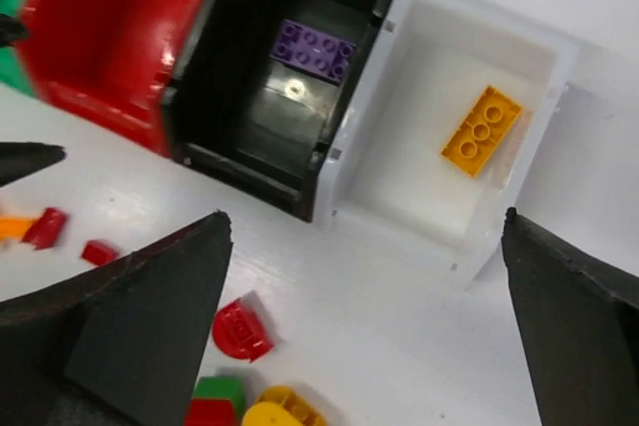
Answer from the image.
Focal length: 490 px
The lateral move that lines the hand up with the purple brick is 5.7 centimeters left.
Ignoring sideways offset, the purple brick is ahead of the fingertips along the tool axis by 22.9 centimeters.
